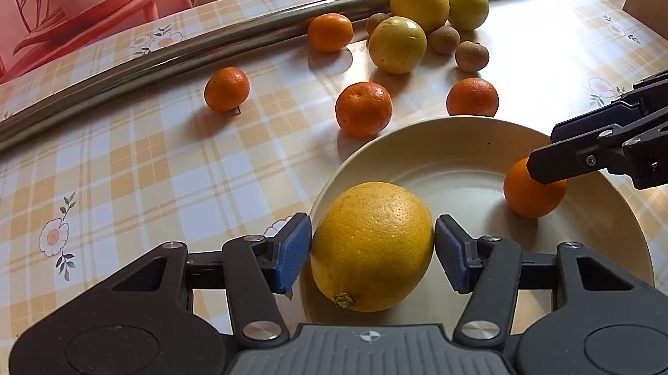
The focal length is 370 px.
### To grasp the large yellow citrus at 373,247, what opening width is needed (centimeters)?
About 4.5 centimeters

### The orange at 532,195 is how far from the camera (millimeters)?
About 187 millimeters

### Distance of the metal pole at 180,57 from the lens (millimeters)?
About 280 millimeters

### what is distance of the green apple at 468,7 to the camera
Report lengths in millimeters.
About 332 millimeters

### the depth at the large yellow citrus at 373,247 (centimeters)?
About 12.8 centimeters

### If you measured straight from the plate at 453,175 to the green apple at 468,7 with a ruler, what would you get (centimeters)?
About 18.7 centimeters

